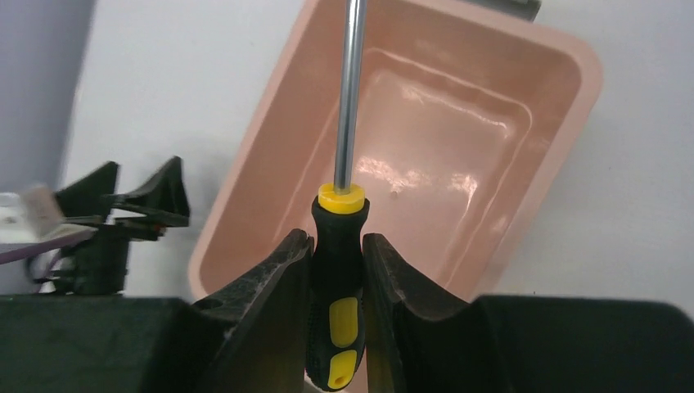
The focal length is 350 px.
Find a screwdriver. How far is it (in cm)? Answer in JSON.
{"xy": [340, 202], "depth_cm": 12.0}
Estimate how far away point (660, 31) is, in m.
0.32
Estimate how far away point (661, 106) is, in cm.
32.0
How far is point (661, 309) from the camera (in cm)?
3.4
